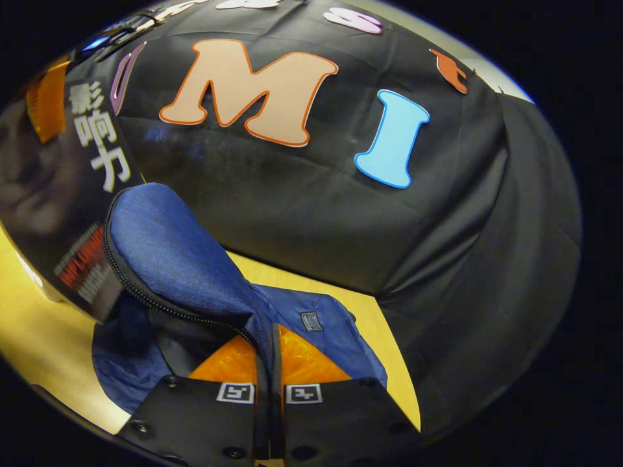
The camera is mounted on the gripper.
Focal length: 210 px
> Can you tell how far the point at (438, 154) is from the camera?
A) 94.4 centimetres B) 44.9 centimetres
B) 44.9 centimetres
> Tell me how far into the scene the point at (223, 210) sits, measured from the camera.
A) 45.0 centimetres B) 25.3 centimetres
A) 45.0 centimetres
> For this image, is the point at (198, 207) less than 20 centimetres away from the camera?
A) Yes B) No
B) No
